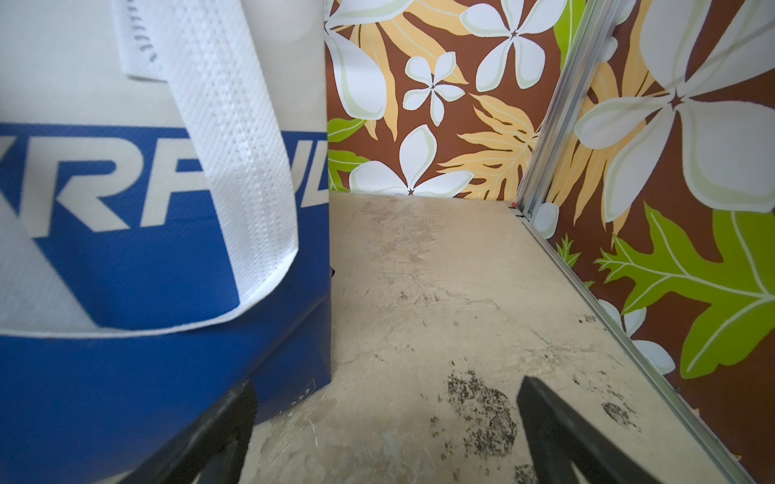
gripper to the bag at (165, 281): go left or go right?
left

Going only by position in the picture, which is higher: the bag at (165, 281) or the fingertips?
the bag at (165, 281)

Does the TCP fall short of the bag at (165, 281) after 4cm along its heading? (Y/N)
N

